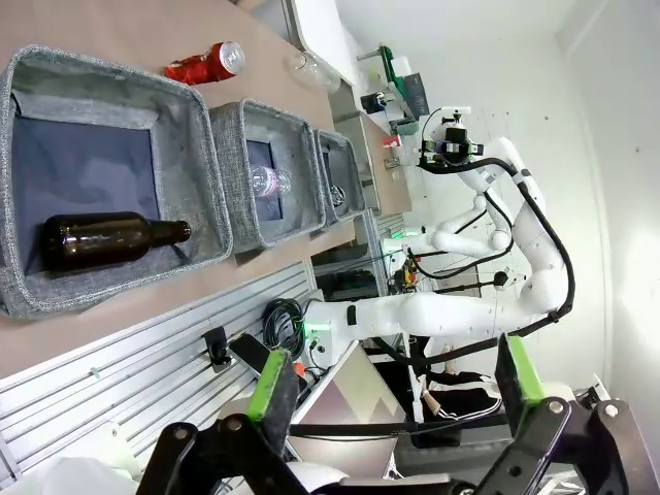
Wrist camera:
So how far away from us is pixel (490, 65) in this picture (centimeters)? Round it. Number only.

336

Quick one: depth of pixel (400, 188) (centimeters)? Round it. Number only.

253

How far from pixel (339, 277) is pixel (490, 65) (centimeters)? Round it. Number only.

288

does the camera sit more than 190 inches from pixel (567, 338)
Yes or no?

no

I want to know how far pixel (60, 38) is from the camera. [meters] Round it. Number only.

0.30

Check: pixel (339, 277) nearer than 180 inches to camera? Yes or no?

yes

